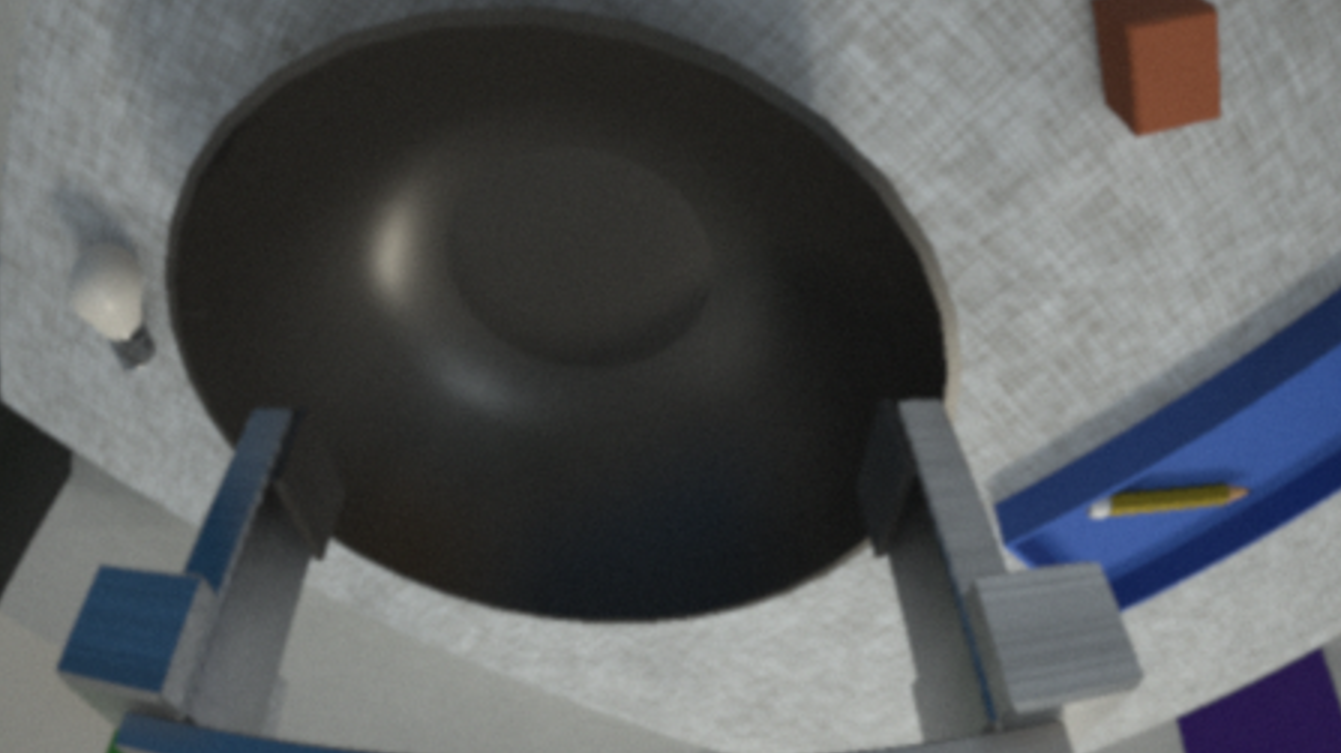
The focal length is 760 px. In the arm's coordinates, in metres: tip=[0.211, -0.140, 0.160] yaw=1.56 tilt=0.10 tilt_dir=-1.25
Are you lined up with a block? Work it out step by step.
Block: at (1159, 58)
Going straight down, the gripper lands at: (643, 176)
Gap right in the picture ≈ 0.123 m
Gap up in the picture ≈ 0.053 m
Picture right, in the arm's axes = (cos(yaw), sin(yaw)) = (cos(1.56), sin(1.56)) = (0.011, 1.000)
Picture up, in the arm's axes = (-sin(yaw), cos(yaw)) = (-1.000, 0.011)
Move = gap right × picture right + gap up × picture up = 0.123 × (0.011, 1.000) + 0.053 × (-1.000, 0.011) = (-0.052, 0.124) m
Goal = tip + move = (0.211, -0.140) + (-0.052, 0.124) = (0.159, -0.016) m
Length of the move = √((-0.052)² + 0.124²) = 0.134 m
Lined up (within 0.02 m)? 0.134 ≥ 0.02, so no
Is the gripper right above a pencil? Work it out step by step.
Pencil: at (1165, 499)
Going straight down, the gripper lands at: (643, 176)
Gap right in the picture ≈ 0.216 m
Gap up in the picture ≈ -0.126 m
Picture right, in the arm's axes = (cos(yaw), sin(yaw)) = (cos(1.56), sin(1.56)) = (0.011, 1.000)
Picture up, in the arm's axes = (-sin(yaw), cos(yaw)) = (-1.000, 0.011)
Move = gap right × picture right + gap up × picture up = 0.216 × (0.011, 1.000) + (-0.126) × (-1.000, 0.011) = (0.128, 0.215) m
Goal = tip + move = (0.211, -0.140) + (0.128, 0.215) = (0.339, 0.075) m
Length of the move = √(0.128² + 0.215²) = 0.250 m
Lined up (within 0.02 m)? 0.250 ≥ 0.02, so no
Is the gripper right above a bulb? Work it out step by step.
Bulb: at (112, 301)
Going straight down, the gripper lands at: (643, 176)
Gap right in the picture ≈ -0.186 m
Gap up in the picture ≈ -0.033 m
Picture right, in the arm's axes = (cos(yaw), sin(yaw)) = (cos(1.56), sin(1.56)) = (0.011, 1.000)
Picture up, in the arm's axes = (-sin(yaw), cos(yaw)) = (-1.000, 0.011)
Move = gap right × picture right + gap up × picture up = -0.186 × (0.011, 1.000) + (-0.033) × (-1.000, 0.011) = (0.031, -0.186) m
Goal = tip + move = (0.211, -0.140) + (0.031, -0.186) = (0.242, -0.326) m
Length of the move = √(0.031² + (-0.186)²) = 0.189 m
Lined up (within 0.02 m)? 0.189 ≥ 0.02, so no
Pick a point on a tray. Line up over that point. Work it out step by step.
Tray: at (1252, 454)
Going straight down, the gripper lands at: (643, 176)
Gap right in the picture ≈ 0.260 m
Gap up in the picture ≈ -0.106 m
Picture right, in the arm's axes = (cos(yaw), sin(yaw)) = (cos(1.56), sin(1.56)) = (0.011, 1.000)
Picture up, in the arm's axes = (-sin(yaw), cos(yaw)) = (-1.000, 0.011)
Move = gap right × picture right + gap up × picture up = 0.260 × (0.011, 1.000) + (-0.106) × (-1.000, 0.011) = (0.109, 0.259) m
Goal = tip + move = (0.211, -0.140) + (0.109, 0.259) = (0.320, 0.119) m
Length of the move = √(0.109² + 0.259²) = 0.281 m
Lined up to begin with (within 0.02 m)? 0.281 ≥ 0.02, so no
